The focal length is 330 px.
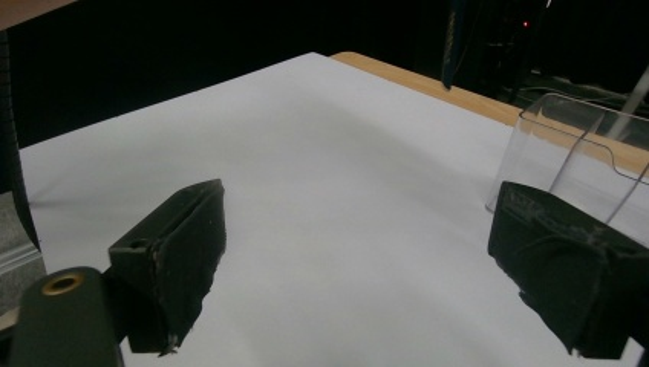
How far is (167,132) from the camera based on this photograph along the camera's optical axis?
44.5cm

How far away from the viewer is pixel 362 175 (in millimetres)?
363

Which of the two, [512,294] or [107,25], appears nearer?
[512,294]

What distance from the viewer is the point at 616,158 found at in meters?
0.265

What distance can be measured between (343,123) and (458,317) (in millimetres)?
282

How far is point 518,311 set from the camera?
0.790 ft

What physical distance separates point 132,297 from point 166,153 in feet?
1.257

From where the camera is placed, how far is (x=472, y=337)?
0.228 meters

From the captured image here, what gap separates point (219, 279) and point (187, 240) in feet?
0.713

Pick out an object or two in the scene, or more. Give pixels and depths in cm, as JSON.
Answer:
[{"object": "holder", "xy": [582, 144], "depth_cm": 23.1}]

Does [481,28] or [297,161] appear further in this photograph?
[481,28]

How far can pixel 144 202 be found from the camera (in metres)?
0.344

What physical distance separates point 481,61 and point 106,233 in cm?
157.2

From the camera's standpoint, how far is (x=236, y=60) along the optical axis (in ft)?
3.562

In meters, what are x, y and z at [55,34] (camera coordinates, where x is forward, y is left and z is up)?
(0.762, 0.618, 0.344)

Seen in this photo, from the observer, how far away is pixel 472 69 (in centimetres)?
147.1

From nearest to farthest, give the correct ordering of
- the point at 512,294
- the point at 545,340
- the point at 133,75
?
1. the point at 545,340
2. the point at 512,294
3. the point at 133,75

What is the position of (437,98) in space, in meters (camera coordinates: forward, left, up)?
(0.491, -0.167, 0.125)
